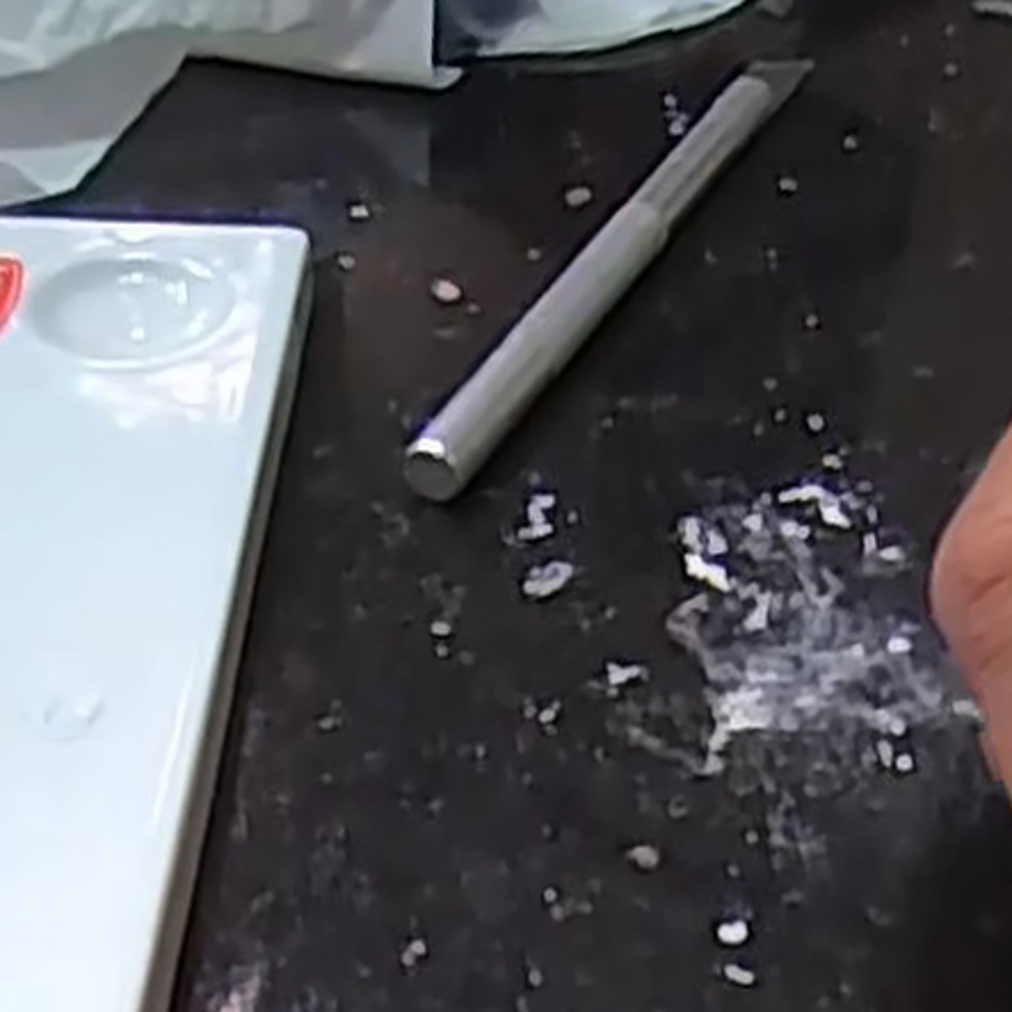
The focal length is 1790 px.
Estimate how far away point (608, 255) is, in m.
0.247
